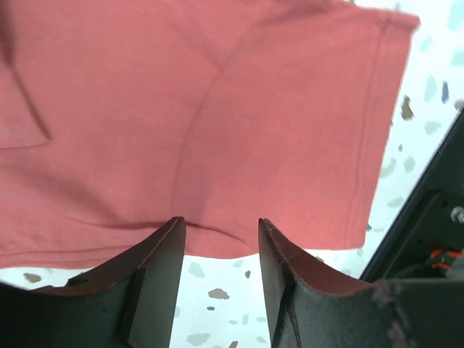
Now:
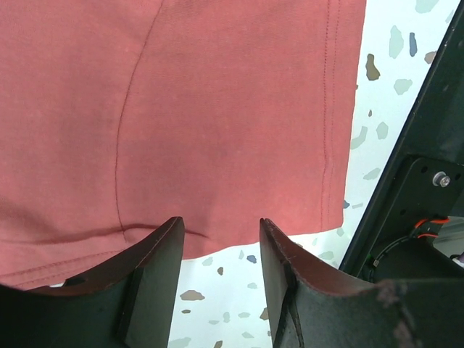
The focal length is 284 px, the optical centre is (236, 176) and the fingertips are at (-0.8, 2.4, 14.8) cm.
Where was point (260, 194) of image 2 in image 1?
[294, 208]
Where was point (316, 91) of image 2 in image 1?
[356, 124]
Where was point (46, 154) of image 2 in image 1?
[122, 151]
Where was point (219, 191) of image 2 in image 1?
[259, 201]
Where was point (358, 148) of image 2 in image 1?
[386, 178]
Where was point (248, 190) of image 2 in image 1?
[284, 203]
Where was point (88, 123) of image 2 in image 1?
[162, 129]
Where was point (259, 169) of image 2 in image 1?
[297, 186]
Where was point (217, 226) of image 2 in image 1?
[253, 232]
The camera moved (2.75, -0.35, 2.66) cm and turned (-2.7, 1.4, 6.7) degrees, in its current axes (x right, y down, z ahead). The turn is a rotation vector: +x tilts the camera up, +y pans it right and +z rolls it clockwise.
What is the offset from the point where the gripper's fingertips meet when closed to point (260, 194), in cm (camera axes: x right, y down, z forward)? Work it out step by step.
Same point in image 1: (294, 208)
Lens distortion: small
Without the rotation = (294, 208) rotated by (2.7, -1.4, -6.7) degrees = (289, 188)
Parallax in x = 289 - 260 = 29 px
Pixels from centre = 289 - 236 = 53 px
Depth = (focal length * move right - pixels from centre * move ahead) / parallax = (284 * 2.75 - 53 * 2.66) / 29 = (781 - 140.98) / 29 = 640.02 / 29 = 22.1 cm
Right of the camera = (x - centre x) * depth / focal length = (260 - 236) * 22.1 / 284 = 1.9 cm
Down from the camera = (y - centre y) * depth / focal length = (194 - 176) * 22.1 / 284 = 1.4 cm
Offset = (right, down, depth) - fingertips = (1.9, 1.4, 22.1) - (-0.8, 2.4, 14.8) = (2.7, -1.0, 7.3) cm
Between the fingers? no
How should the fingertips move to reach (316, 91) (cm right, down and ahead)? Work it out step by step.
Same point in image 1: (356, 124)
Lens distortion: small
Without the rotation = (356, 124) rotated by (2.7, -1.4, -6.7) degrees = (342, 97)
Parallax in x = 342 - 316 = 26 px
Pixels from centre = 342 - 236 = 106 px
Depth = (focal length * move right - pixels from centre * move ahead) / parallax = (284 * 2.75 - 106 * 2.66) / 26 = (781 - 281.96) / 26 = 499.04 / 26 = 19.2 cm
Right of the camera = (x - centre x) * depth / focal length = (316 - 236) * 19.2 / 284 = 5.4 cm
Down from the camera = (y - centre y) * depth / focal length = (91 - 176) * 19.2 / 284 = -5.7 cm
Offset = (right, down, depth) - fingertips = (5.4, -5.7, 19.2) - (-0.8, 2.4, 14.8) = (6.2, -8.1, 4.4) cm
Between the fingers? no
